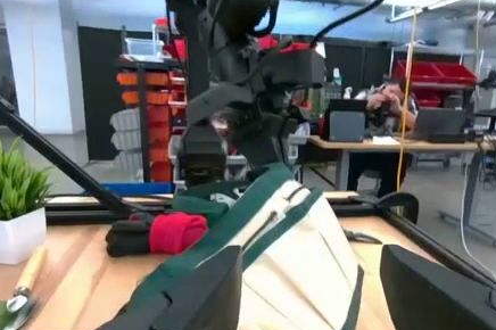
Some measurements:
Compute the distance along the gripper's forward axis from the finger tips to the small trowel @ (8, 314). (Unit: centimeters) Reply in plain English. About 21.7 cm along the axis.
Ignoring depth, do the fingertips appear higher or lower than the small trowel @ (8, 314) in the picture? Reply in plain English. The fingertips are higher in the picture.
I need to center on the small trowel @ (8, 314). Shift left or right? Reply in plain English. It's left for the small trowel @ (8, 314).
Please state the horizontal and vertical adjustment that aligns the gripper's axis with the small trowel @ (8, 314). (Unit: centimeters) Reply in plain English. Move 28.9 cm to the left and 19.3 cm down.
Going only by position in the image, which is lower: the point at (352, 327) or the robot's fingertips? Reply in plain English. In the image, the point at (352, 327) appears lower than the robot's fingertips.
